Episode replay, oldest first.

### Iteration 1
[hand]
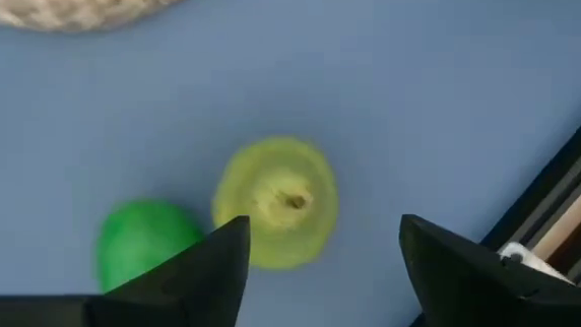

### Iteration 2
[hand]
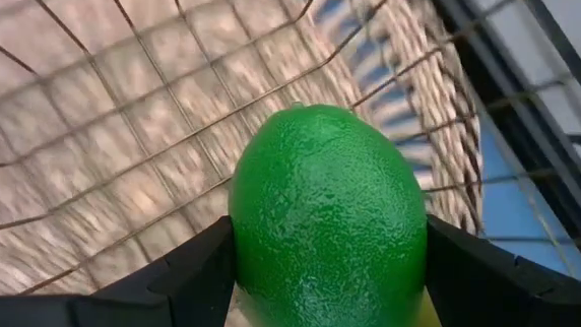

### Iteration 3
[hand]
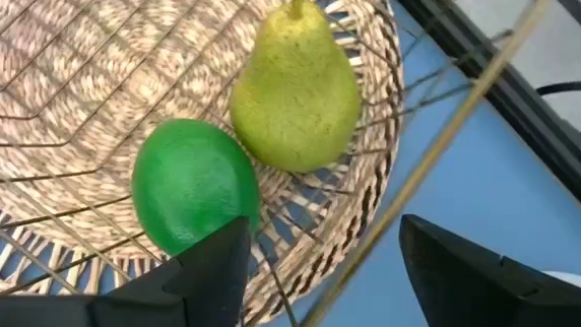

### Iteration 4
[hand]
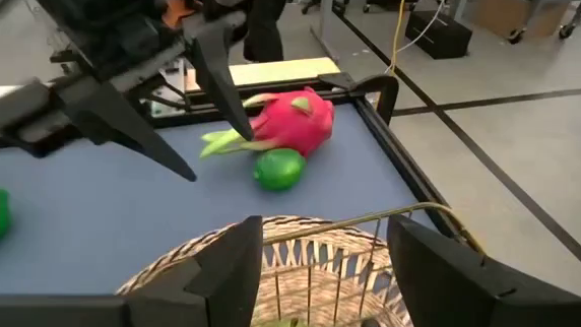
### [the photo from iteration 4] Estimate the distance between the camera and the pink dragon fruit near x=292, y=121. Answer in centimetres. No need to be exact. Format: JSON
{"estimate_cm": 42}

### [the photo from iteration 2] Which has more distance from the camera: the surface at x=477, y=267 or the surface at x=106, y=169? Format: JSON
{"estimate": "surface at x=106, y=169"}

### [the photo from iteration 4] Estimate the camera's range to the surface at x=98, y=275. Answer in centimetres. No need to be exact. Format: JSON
{"estimate_cm": 32}

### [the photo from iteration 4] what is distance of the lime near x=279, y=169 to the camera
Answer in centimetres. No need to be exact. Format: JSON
{"estimate_cm": 40}

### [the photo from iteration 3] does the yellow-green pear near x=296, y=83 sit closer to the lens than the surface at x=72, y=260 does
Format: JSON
{"estimate": true}

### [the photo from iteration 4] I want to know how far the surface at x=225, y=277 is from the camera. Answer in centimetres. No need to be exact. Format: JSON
{"estimate_cm": 7}

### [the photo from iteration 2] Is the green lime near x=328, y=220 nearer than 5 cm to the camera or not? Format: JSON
{"estimate": false}

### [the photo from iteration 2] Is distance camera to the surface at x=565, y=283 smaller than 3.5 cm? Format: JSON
{"estimate": false}

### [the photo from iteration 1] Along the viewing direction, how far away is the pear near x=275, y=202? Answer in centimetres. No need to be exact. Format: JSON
{"estimate_cm": 22}

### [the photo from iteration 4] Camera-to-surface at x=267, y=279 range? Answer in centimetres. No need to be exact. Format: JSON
{"estimate_cm": 33}

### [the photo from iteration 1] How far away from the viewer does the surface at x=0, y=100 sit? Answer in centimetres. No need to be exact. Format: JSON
{"estimate_cm": 21}

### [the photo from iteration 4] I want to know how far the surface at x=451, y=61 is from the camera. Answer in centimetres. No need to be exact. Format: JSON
{"estimate_cm": 283}

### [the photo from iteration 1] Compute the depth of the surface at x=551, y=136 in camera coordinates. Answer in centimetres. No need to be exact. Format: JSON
{"estimate_cm": 23}

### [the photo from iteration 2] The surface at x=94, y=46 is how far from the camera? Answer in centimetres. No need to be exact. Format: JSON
{"estimate_cm": 17}

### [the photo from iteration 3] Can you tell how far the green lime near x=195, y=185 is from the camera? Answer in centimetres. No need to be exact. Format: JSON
{"estimate_cm": 16}

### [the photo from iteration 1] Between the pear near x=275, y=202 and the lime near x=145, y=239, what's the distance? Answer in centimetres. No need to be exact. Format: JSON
{"estimate_cm": 8}

